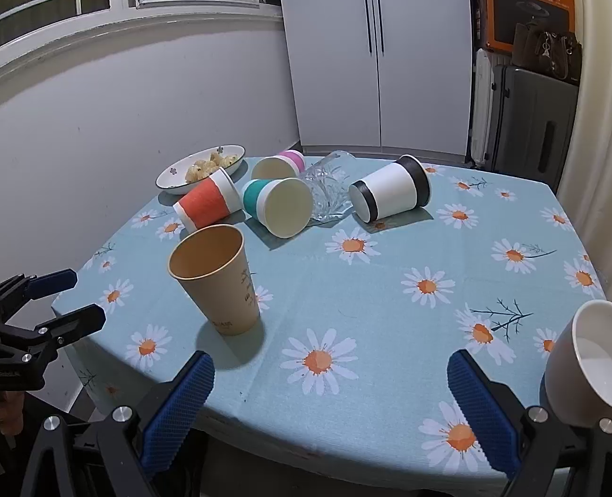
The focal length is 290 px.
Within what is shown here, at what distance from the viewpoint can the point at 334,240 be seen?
0.358 meters

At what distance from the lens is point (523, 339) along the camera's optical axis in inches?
7.99

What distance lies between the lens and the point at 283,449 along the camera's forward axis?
18.9 centimetres

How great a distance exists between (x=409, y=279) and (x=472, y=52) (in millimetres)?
1484

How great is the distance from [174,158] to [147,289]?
0.736m

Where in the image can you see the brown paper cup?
(219,285)

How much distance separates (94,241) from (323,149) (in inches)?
55.39

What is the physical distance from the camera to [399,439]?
0.167 m

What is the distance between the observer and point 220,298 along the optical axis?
230mm

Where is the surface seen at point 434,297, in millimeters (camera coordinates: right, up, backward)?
(127, -47, -264)

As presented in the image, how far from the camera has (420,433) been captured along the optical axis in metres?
0.166

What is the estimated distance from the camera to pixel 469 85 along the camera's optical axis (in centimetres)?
116.4

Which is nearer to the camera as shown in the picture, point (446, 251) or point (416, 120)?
point (446, 251)

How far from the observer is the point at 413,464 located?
0.149 m

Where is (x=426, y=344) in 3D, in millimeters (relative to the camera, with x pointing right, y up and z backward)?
(104, -82, -225)

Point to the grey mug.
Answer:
(602,363)

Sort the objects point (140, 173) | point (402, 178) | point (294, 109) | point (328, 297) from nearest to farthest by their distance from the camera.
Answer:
point (328, 297) < point (402, 178) < point (140, 173) < point (294, 109)

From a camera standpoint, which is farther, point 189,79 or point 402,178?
point 189,79

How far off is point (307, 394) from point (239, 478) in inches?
19.35
